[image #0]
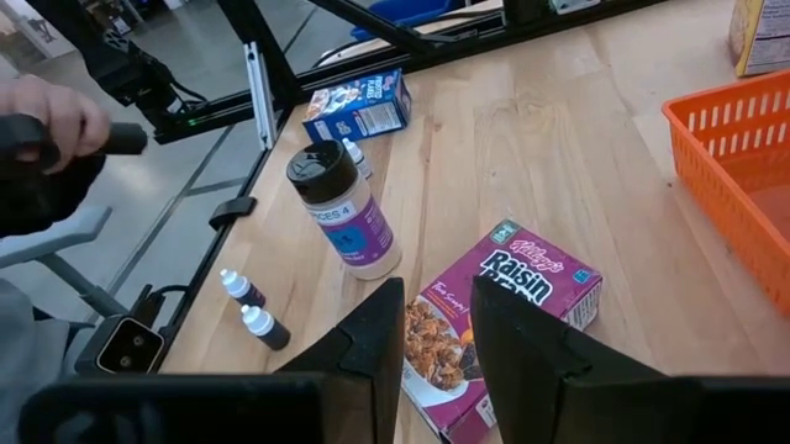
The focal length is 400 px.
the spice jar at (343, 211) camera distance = 0.274 m.
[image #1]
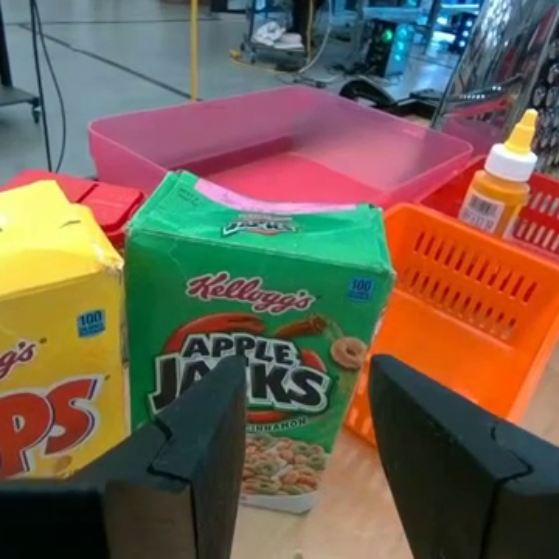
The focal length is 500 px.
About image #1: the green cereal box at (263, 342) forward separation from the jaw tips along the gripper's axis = 0.036 m.
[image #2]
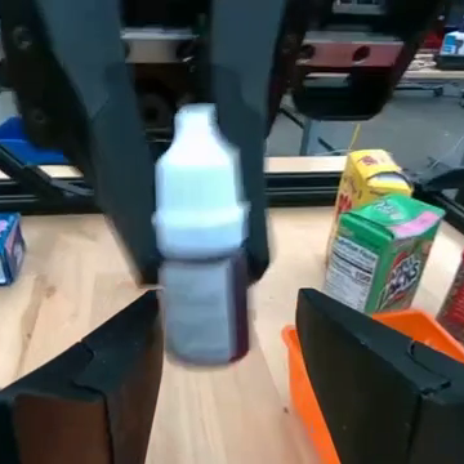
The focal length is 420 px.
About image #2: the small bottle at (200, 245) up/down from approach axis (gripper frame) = 0.027 m up.
